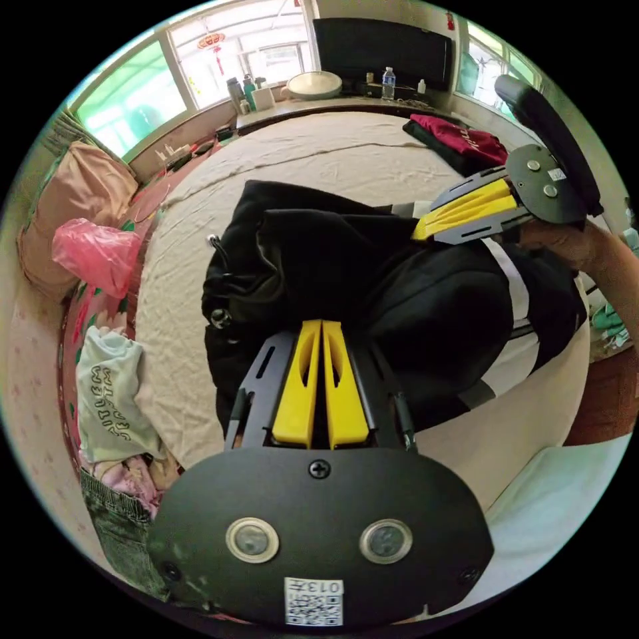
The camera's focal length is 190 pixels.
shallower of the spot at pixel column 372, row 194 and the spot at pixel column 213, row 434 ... The spot at pixel column 213, row 434.
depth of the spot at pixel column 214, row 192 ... 34 centimetres.
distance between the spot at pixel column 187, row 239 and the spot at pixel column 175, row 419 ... 33 centimetres.
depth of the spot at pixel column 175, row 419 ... 19 centimetres.
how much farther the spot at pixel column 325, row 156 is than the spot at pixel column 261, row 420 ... 28 centimetres.
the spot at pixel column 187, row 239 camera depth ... 30 centimetres.
